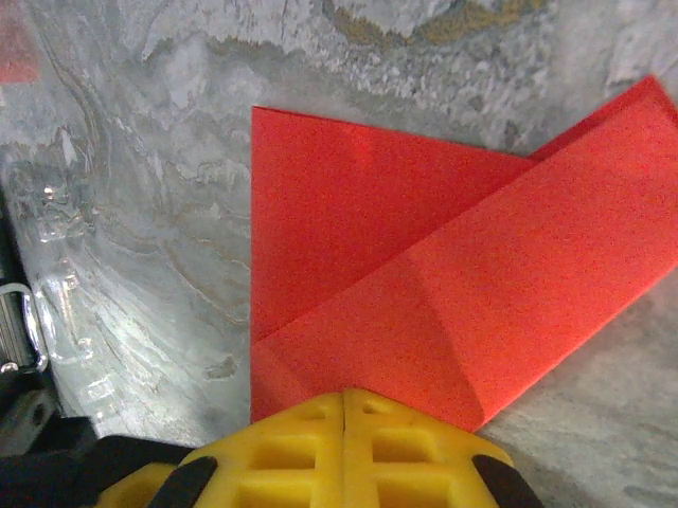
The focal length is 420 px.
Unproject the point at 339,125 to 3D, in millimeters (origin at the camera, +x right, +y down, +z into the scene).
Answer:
(0, -24, 76)

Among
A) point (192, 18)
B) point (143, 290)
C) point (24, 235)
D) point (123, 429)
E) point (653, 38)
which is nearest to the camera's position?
point (653, 38)

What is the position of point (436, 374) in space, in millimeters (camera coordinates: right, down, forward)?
(17, 21, 73)

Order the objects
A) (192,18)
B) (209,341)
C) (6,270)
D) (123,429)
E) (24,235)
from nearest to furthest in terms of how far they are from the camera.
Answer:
1. (192,18)
2. (209,341)
3. (123,429)
4. (24,235)
5. (6,270)

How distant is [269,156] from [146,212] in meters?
0.083

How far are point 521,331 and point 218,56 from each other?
0.090m

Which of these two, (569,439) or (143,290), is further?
(143,290)

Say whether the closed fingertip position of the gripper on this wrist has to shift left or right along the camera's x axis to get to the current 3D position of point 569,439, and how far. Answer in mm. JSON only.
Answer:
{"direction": "right", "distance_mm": 33}

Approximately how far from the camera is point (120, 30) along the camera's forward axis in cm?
13.4

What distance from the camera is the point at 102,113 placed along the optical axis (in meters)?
0.162

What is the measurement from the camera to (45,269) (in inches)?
13.07

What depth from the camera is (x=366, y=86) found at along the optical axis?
0.235 ft

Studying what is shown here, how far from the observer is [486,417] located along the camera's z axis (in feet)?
0.223

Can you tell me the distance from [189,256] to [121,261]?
0.072 meters

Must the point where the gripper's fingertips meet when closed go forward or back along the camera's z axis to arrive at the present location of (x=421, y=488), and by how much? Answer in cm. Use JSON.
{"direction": "back", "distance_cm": 3.5}

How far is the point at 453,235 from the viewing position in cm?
6.4

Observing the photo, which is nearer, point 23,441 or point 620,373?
point 620,373

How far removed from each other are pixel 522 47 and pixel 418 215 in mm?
28

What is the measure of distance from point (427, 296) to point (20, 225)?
16.57 inches

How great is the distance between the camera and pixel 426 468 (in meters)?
0.060

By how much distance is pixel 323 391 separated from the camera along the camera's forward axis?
0.317ft

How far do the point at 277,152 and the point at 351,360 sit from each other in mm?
48

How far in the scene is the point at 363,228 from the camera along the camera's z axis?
7.7 centimetres

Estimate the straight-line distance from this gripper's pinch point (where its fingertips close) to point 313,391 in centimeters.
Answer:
1.0

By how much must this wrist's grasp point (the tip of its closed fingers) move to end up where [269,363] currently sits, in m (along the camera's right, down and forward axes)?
(-0.020, -0.006, 0.017)

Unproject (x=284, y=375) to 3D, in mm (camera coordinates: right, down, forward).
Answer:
(-14, 31, 107)
